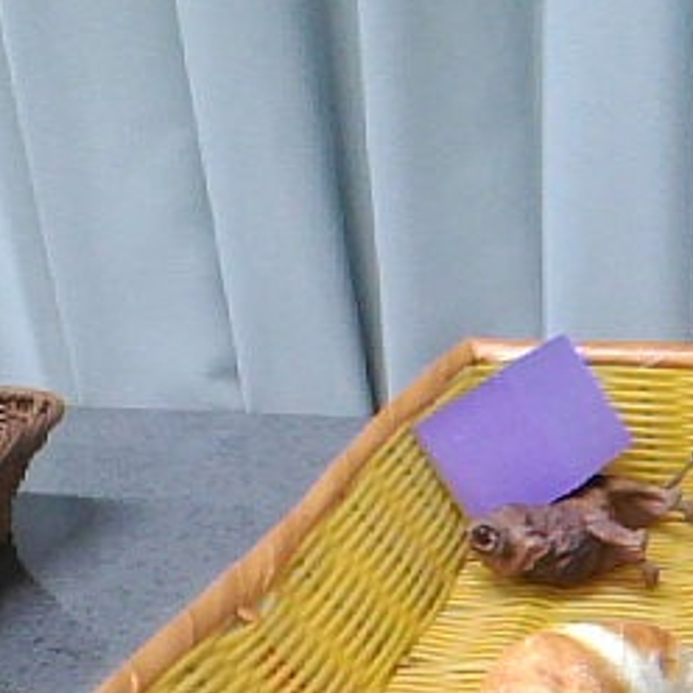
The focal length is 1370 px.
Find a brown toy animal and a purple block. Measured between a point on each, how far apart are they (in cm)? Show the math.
Brown toy animal: at (588, 532), depth ≈ 55.2 cm
Purple block: at (532, 428), depth ≈ 57.4 cm
Offset in the image plane ≈ 4.8 cm
Depth offset = 57.4 - 55.2 = 2.2 cm
Total distance = sqrt(offset in the image plane^2 + depth offset^2) = sqrt(4.8^2 + 2.2^2) = 5.3 cm
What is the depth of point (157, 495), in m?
0.729
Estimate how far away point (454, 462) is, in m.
0.588
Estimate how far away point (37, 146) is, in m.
0.808
